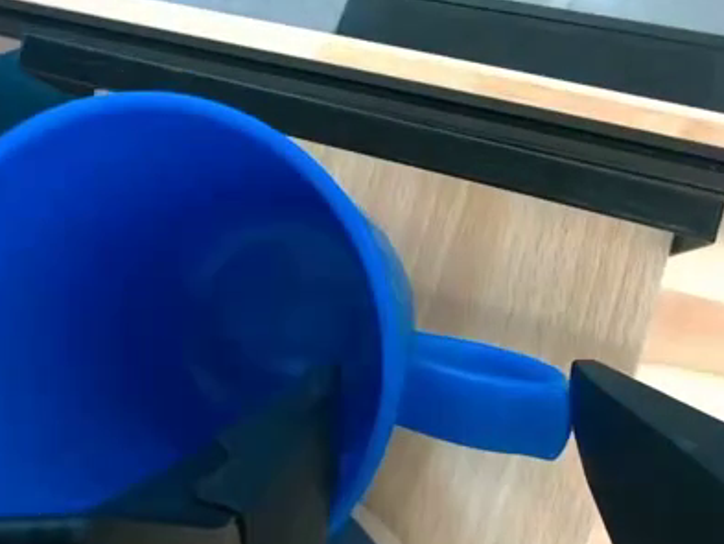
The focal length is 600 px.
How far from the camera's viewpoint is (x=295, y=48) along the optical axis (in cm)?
35.5

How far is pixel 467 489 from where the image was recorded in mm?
180

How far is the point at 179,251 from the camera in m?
0.150

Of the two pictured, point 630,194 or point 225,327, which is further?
point 225,327

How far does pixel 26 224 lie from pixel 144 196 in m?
0.022

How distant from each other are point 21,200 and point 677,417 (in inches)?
4.46

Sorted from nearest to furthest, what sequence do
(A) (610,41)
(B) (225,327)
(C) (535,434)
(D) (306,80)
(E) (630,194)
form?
(C) (535,434) < (E) (630,194) < (B) (225,327) < (D) (306,80) < (A) (610,41)

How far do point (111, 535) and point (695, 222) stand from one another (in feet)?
0.457

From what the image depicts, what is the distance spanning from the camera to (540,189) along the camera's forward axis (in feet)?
0.480

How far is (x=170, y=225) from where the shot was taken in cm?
14.1

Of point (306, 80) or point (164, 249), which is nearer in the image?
point (164, 249)

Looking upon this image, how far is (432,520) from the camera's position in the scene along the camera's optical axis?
18.2 cm

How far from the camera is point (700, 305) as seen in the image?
30.0 centimetres

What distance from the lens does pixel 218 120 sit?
0.098m

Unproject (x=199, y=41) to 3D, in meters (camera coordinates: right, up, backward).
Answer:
(-0.094, 0.135, -0.362)

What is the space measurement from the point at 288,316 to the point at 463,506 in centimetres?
8.1

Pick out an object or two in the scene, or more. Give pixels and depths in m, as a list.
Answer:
- bright blue mug [105, 303]: 0.142 m
- handle [478, 404]: 0.115 m

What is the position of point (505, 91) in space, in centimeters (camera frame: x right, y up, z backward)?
(7.9, 9.9, -32.5)
